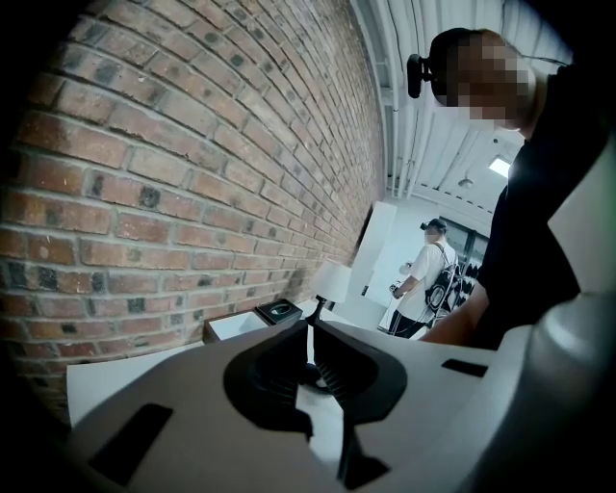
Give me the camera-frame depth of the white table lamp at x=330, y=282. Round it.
About 69 centimetres.
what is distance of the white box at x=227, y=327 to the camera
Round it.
About 39 centimetres.
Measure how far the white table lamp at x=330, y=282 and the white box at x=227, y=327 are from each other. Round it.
About 48 centimetres.
